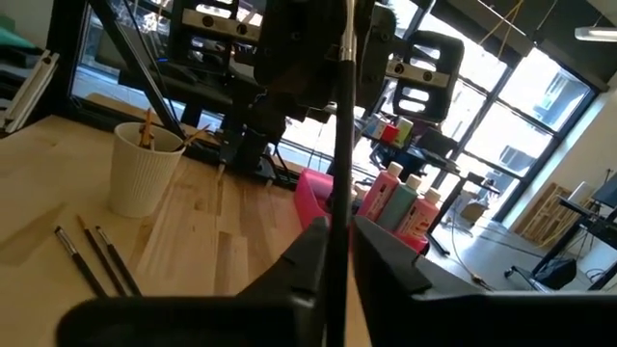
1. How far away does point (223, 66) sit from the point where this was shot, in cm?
20.1 cm
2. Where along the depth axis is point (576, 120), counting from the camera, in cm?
416.5 cm
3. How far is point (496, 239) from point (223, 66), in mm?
4768 mm
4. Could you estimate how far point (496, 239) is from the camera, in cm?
415.5 cm
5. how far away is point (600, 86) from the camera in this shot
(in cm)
387.1 cm
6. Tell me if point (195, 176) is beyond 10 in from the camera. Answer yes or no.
Yes
